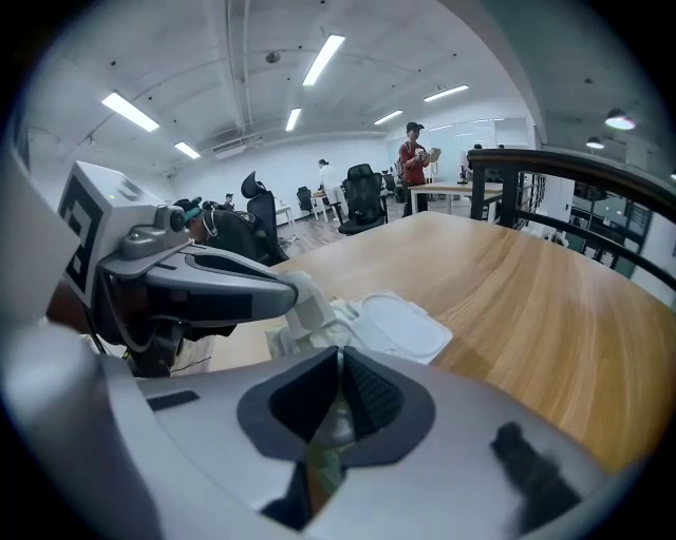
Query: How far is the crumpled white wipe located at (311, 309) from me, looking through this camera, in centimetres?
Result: 13 cm
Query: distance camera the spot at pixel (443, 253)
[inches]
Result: 13 in
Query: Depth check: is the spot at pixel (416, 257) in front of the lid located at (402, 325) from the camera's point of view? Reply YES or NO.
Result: NO
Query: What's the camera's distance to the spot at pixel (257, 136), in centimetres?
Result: 353 cm
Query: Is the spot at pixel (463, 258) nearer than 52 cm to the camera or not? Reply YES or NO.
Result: YES
